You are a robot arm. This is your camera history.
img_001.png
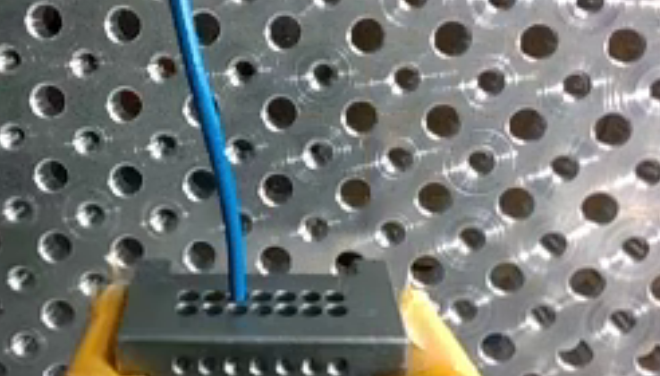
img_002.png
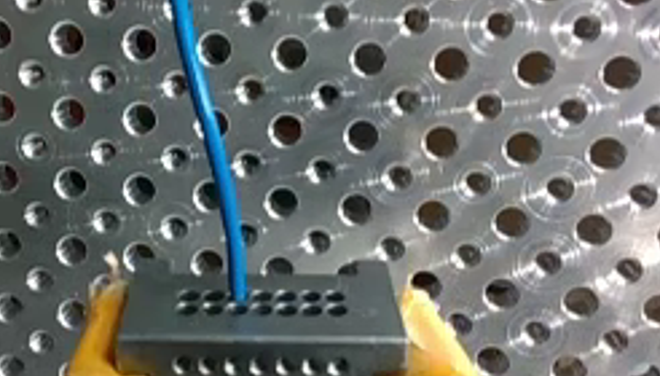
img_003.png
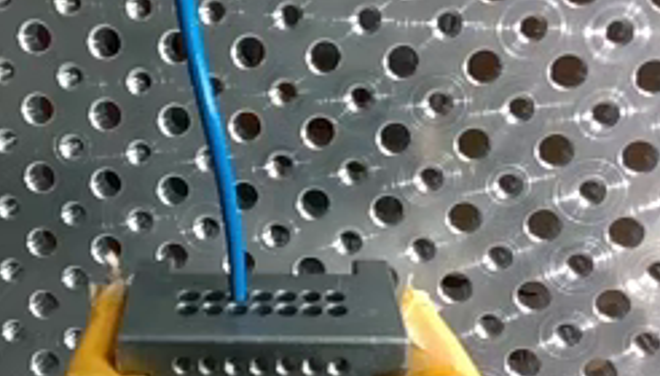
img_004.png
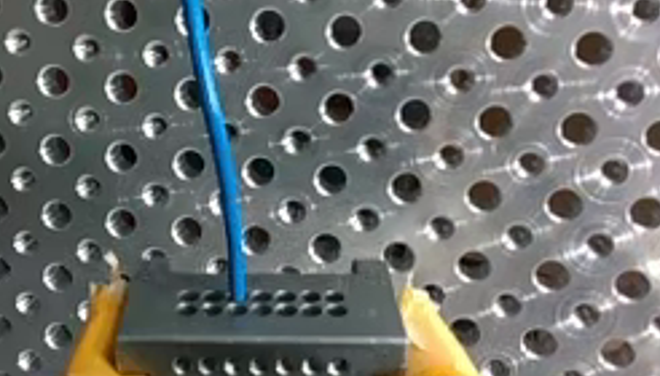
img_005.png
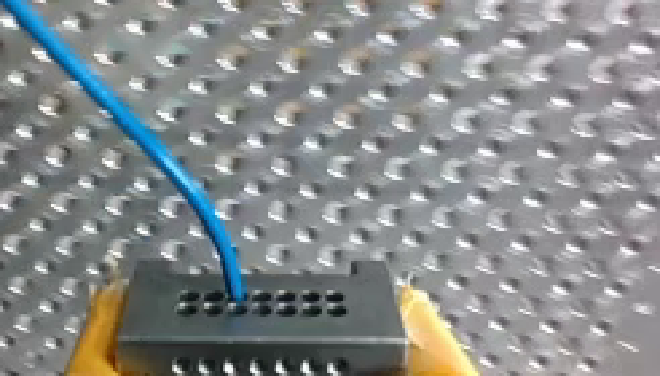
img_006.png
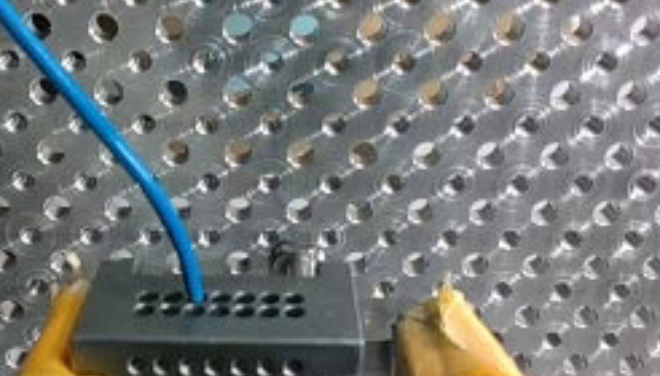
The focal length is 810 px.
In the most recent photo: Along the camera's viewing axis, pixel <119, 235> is 10.7 inches out.
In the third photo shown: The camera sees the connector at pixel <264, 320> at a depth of 4.6 inches.
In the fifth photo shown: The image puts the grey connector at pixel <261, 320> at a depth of 4.6 inches.
